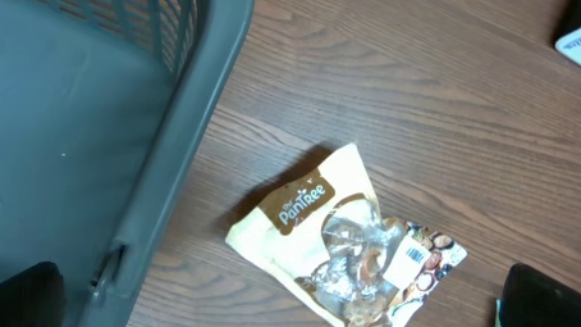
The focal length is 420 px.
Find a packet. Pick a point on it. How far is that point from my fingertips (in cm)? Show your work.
Where the fingertips would meet: at (273, 287), depth ~ 9.5 cm
Packet: at (358, 262), depth ~ 41.5 cm
Forward = object depth - fingertip depth = 41.5 - 9.5 = 32.0 cm
Right of the fingertips ~ 8.2 cm
Down from the fingertips ~ 8.8 cm
Straight-line distance = sqrt(forward**2 + right**2 + down**2) = sqrt(32.0**2 + 8.2**2 + 8.8**2) = 34.2 cm
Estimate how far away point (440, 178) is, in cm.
46.9
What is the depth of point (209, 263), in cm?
42.2
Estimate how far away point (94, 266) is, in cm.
39.2
